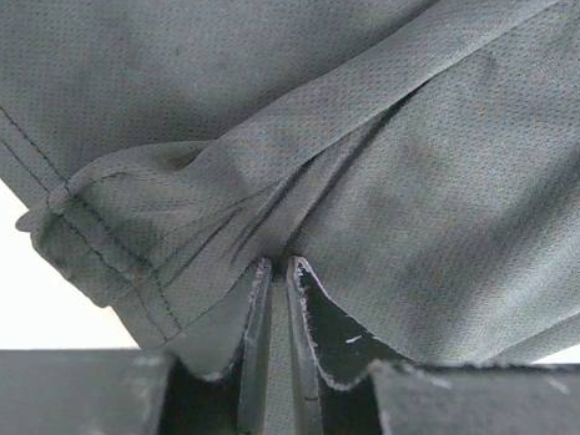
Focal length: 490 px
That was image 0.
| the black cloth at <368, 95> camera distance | 117 mm |
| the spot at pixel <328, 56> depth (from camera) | 124 mm |
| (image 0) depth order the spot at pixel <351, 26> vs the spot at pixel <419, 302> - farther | the spot at pixel <419, 302> |
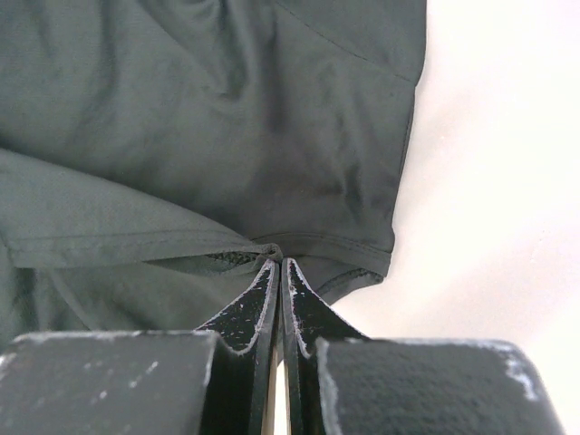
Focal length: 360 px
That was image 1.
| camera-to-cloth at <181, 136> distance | 204 mm |
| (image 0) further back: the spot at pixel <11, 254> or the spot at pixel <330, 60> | the spot at pixel <11, 254> |
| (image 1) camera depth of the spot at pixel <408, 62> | 215 mm |
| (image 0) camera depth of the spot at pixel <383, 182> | 132 mm |
